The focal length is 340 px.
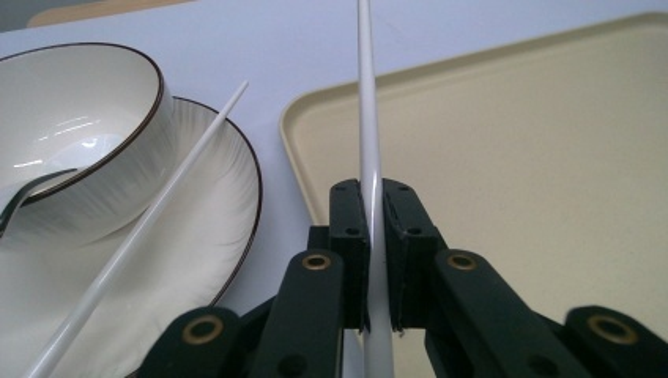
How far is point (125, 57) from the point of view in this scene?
0.602ft

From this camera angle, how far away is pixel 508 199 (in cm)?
20.1

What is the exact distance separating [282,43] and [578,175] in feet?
0.837

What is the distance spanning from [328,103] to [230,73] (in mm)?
94

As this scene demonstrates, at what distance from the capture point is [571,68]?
0.277 meters

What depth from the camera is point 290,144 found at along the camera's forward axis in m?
0.225

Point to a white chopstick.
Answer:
(369, 126)

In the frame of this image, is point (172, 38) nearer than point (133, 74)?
No

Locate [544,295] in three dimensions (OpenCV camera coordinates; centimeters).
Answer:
(10.3, 5.2, 16.7)

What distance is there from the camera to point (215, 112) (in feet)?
0.688

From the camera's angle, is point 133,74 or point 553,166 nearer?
point 133,74

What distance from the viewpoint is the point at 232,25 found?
33.2cm

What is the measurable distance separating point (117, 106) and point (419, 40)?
0.814 ft

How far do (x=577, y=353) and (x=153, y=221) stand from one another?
0.192 metres

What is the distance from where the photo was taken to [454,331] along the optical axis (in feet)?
0.213

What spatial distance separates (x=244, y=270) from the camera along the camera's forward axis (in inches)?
7.10

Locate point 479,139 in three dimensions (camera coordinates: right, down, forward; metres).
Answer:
(0.098, -0.034, 0.230)

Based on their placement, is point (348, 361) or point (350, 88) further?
point (350, 88)
